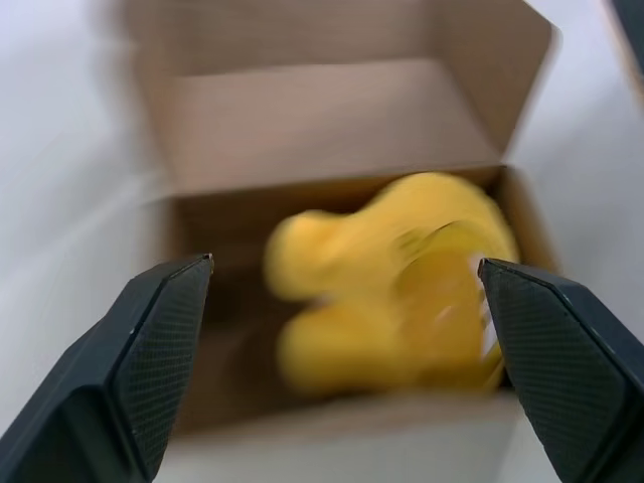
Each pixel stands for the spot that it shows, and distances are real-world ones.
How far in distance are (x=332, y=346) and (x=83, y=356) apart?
0.349 feet

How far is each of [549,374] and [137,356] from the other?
73 millimetres

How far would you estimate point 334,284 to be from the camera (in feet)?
0.516

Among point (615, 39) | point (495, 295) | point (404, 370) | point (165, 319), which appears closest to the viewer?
point (165, 319)

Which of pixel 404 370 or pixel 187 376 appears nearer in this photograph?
pixel 187 376

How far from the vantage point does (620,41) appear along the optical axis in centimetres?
28.7

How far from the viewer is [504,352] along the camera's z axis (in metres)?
0.092

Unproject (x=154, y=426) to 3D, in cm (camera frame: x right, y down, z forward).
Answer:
(-2.9, 3.2, 6.8)

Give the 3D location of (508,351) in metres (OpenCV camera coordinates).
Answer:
(0.043, 0.025, 0.090)

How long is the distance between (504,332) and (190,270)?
0.073 metres

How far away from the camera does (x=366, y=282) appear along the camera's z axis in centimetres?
15.5

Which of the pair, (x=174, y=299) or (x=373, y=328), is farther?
(x=373, y=328)

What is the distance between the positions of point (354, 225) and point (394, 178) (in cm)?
3.8

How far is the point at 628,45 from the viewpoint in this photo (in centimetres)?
28.5

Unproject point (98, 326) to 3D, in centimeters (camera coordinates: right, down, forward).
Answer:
(-3.7, 1.4, 6.6)

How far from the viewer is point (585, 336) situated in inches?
2.57

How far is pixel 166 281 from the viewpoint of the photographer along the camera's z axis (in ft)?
0.244

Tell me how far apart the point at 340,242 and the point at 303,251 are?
0.015 meters

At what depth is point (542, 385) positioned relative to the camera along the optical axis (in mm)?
76

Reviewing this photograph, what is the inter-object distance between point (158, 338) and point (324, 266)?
9.5cm

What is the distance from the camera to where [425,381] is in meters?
0.149

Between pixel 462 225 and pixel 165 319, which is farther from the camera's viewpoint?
pixel 462 225

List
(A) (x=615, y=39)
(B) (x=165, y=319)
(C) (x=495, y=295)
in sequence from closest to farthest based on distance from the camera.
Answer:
(B) (x=165, y=319), (C) (x=495, y=295), (A) (x=615, y=39)
